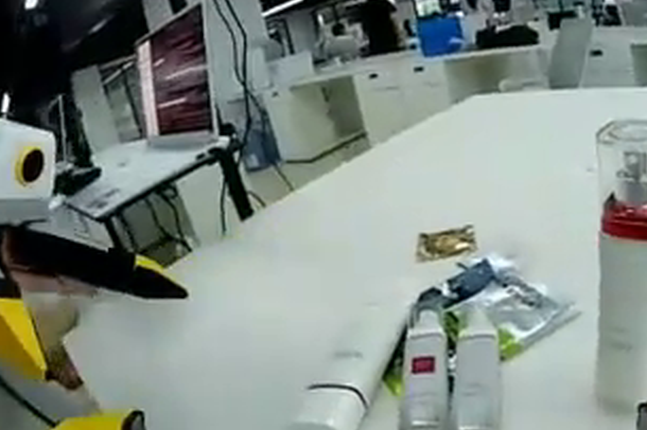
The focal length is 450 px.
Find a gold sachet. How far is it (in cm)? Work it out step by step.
Location: (446, 244)
Opposite edges: (417, 249), (473, 239)
Apparent size = √((473 - 417)² + (249 - 239)²) = 57 px
True size ≈ 6.3 cm
Depth = focal length · true size / apparent size = 450 · 6.3 / 57 = 49.7 cm
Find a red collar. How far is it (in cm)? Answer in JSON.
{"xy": [639, 221], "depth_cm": 18.8}
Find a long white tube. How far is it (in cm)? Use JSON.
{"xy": [346, 375], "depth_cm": 28.7}
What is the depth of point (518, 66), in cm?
286.7
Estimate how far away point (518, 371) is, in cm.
29.3
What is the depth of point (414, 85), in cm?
291.0
